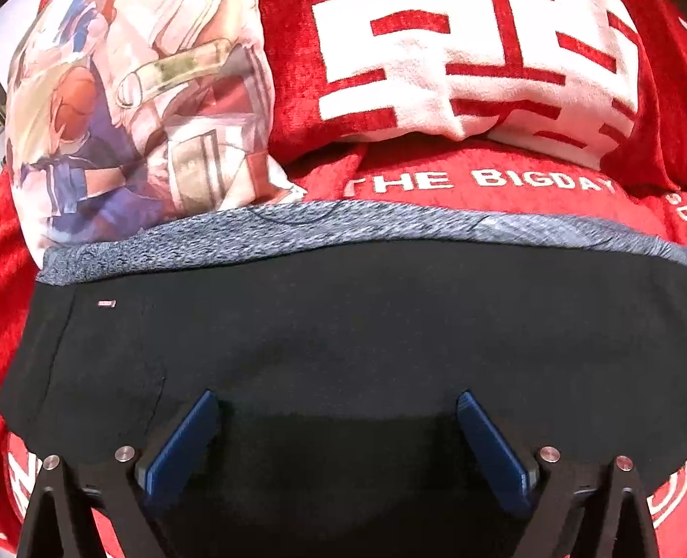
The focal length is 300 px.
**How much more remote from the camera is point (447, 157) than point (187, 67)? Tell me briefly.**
by 0.114 m

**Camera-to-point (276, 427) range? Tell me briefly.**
Its depth is about 0.110 m.

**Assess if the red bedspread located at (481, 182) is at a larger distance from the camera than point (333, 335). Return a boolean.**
True

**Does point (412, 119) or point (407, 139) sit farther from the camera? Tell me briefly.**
Point (407, 139), by depth.

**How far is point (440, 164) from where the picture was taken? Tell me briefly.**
The camera is 0.249 m from point (440, 164).

